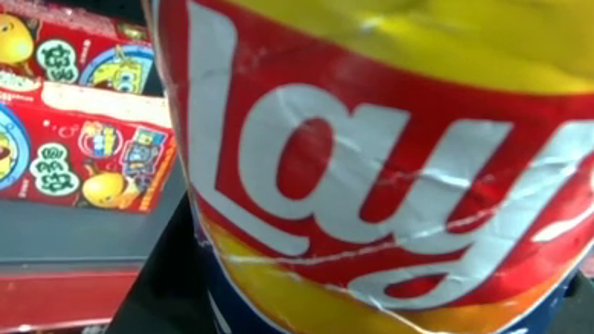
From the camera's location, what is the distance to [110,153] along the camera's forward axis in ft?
1.25

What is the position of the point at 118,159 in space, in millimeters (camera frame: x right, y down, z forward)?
(-139, -7, 389)

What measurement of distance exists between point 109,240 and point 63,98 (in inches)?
4.57

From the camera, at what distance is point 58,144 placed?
362 millimetres

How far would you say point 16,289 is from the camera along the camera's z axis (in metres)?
0.35

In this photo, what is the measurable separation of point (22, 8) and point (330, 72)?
1.483 feet

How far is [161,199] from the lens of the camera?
0.46 metres

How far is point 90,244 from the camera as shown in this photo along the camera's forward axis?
0.39m

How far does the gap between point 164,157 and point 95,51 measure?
5.39 inches

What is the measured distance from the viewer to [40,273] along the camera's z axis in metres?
0.36

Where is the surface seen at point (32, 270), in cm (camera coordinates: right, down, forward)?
(-18.7, 7.3, 35.5)

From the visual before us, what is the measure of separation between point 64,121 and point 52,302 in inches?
5.32

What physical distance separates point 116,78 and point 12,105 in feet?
0.53

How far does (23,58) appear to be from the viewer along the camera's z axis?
430 mm

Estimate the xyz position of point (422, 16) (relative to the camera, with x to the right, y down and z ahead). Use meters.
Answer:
(0.010, -0.012, 0.040)

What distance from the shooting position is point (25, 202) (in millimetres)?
384

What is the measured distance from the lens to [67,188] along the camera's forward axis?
15.37 inches

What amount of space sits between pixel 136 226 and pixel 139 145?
0.07 meters
